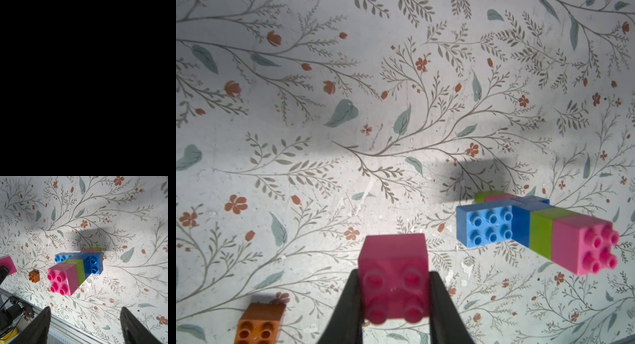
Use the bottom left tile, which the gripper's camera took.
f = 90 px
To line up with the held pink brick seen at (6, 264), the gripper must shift left.
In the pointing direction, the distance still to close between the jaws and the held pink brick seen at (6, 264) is 87 mm.
